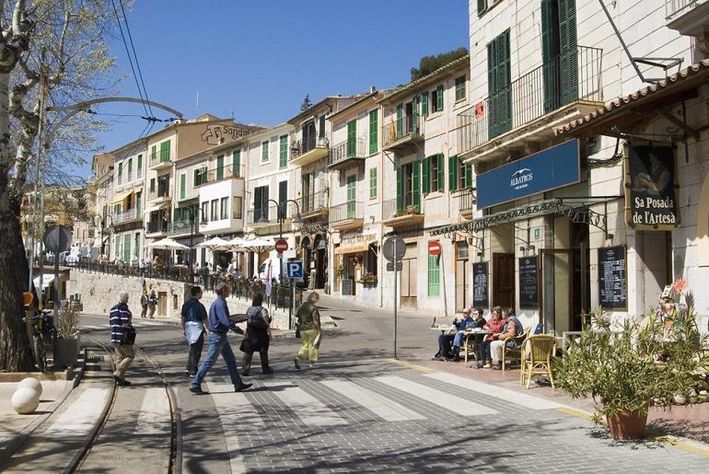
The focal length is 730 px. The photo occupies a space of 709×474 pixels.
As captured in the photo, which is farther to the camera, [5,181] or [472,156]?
[472,156]

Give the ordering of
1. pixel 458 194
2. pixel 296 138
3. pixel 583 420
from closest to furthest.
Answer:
pixel 583 420 → pixel 458 194 → pixel 296 138

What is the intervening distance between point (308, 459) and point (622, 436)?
3.22 m

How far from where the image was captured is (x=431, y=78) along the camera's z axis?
31188 mm

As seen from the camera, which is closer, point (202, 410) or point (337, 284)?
point (202, 410)

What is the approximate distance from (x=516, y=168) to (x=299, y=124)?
1190 inches

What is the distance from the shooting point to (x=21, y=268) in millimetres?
12219

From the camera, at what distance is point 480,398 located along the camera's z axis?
34.1 feet

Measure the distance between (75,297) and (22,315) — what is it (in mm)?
46136

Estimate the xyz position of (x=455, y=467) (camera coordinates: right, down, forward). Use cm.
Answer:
(91, 208, 656)

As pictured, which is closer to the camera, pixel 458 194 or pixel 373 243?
pixel 458 194

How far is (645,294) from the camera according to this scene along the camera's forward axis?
40.6ft

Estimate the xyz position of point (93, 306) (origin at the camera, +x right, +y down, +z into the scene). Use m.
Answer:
(-19.87, 5.33, 55.19)

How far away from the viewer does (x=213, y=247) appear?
39719mm

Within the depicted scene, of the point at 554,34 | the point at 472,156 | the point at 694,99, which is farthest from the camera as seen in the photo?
the point at 472,156

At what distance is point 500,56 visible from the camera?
59.9 feet

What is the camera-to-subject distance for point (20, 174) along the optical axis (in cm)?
1438

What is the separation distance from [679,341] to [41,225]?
17401 mm

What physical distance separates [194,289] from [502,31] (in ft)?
35.2

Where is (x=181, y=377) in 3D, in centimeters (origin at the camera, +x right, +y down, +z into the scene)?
(-316, 258, 1328)

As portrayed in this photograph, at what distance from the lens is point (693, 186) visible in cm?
1088

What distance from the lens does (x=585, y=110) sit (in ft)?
45.5

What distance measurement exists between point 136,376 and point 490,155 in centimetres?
985
